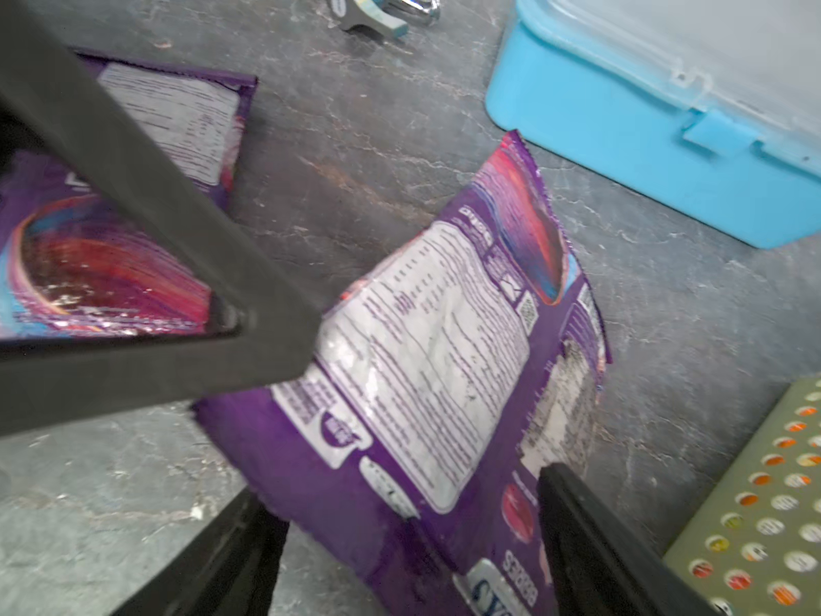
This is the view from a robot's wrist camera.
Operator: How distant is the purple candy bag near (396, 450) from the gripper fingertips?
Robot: About 0.019 meters from the purple candy bag near (396, 450).
